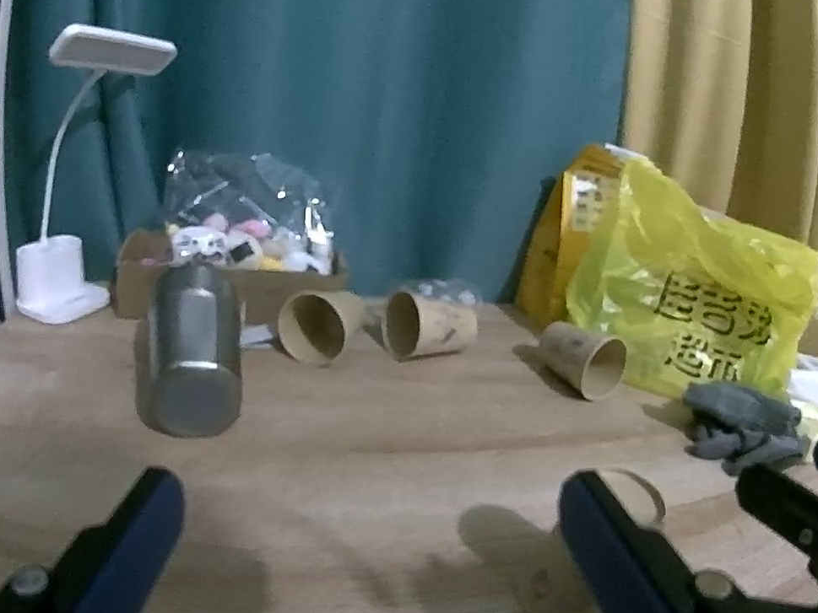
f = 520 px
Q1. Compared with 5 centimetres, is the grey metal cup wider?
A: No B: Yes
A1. B

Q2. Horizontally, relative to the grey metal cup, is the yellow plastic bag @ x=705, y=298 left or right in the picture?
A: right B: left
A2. A

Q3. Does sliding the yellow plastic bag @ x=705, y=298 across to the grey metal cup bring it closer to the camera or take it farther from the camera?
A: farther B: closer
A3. B

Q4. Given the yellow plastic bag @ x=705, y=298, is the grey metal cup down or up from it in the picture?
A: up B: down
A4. B

